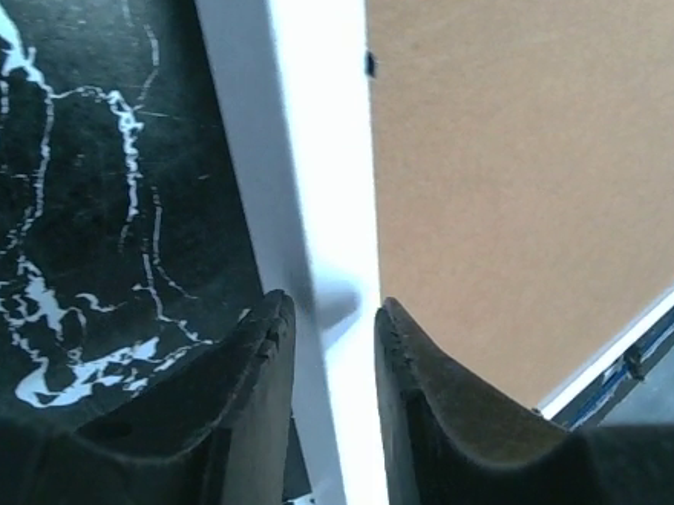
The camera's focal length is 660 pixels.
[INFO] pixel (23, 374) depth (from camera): 0.137 m
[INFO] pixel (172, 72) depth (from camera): 0.120 m
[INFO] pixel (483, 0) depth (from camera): 0.144 m
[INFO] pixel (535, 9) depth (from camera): 0.157 m
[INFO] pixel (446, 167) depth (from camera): 0.168 m
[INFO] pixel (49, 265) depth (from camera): 0.127 m
